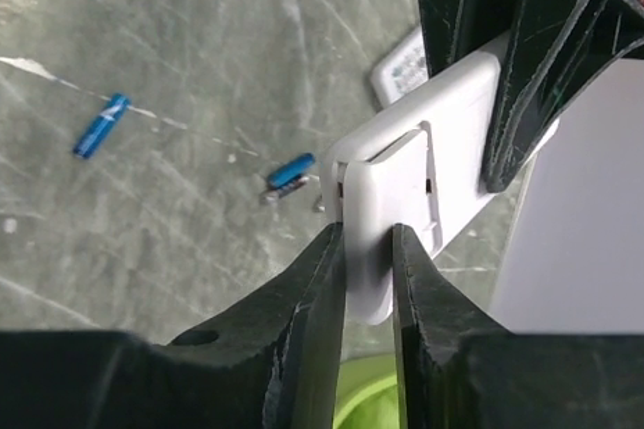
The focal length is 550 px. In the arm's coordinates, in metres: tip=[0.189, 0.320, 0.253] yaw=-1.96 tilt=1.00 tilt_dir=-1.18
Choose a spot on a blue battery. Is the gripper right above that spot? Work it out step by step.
Blue battery: pixel (100, 128)
Where the gripper would land: (366, 237)
Error right in the image ≈ 0.017 m (measured in the arm's xy plane; from this camera angle, the point appears left of the landing spot)
Error up in the image ≈ 0.003 m
Image right, in the arm's axes = (cos(yaw), sin(yaw)) = (cos(-1.96), sin(-1.96)) = (-0.379, -0.925)
Image up, in the arm's axes = (-sin(yaw), cos(yaw)) = (0.925, -0.379)
Move = error right * image right + error up * image up = 0.017 * (-0.379, -0.925) + 0.003 * (0.925, -0.379) = (-0.004, -0.017) m
New position = tip + move = (0.189, 0.320) + (-0.004, -0.017) = (0.185, 0.303) m
Length of the move = sqrt((-0.004)^2 + (-0.017)^2) = 0.017 m
Lined up (within 0.02 m)? 0.017 < 0.02, so yes
